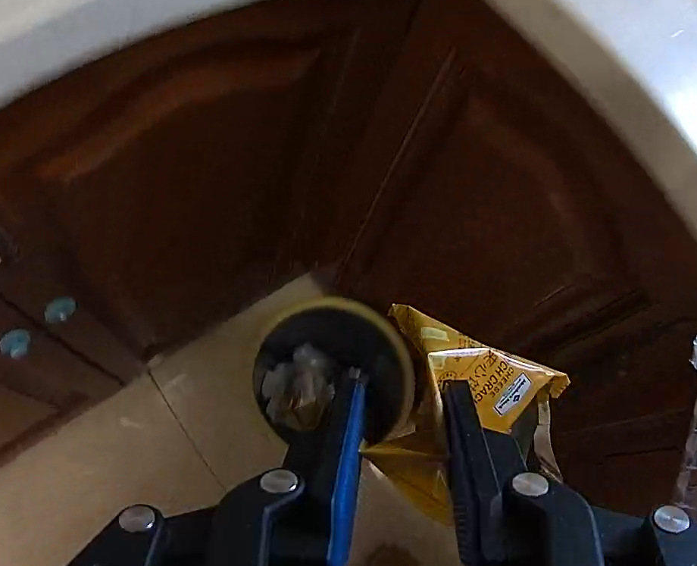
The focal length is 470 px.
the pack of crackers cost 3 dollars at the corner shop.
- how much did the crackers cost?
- the crackers cost 3 dollars.
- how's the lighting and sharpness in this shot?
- dim and a bit blurry
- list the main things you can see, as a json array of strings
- ["gripper", "yellow snack wrapper", "round bin", "crumpled trash", "wooden cabinets", "cabinet knobs", "countertop", "tiled floor"]
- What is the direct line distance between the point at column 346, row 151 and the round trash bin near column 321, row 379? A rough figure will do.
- 15 inches
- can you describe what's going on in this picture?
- a black gripper is near a round bin on a tiled floor, with a shiny yellow snack wrapper by its right jaw. the bin already has some crumpled stuff in it. dark brown wooden cabinets stand behind it, under a pale countertop.
